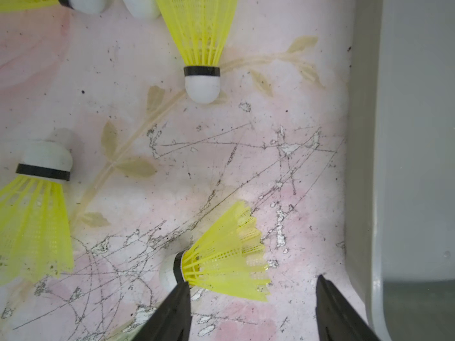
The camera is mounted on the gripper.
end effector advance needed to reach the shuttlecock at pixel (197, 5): 10.4 centimeters.
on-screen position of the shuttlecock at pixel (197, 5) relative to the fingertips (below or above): Above.
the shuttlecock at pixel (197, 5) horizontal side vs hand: Left.
